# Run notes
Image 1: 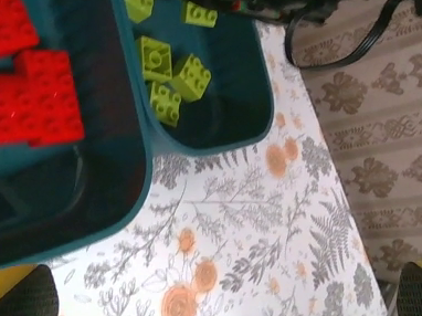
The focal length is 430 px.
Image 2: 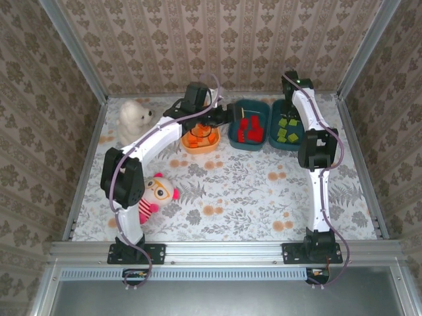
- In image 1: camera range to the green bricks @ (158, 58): 37.4 centimetres
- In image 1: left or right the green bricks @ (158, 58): left
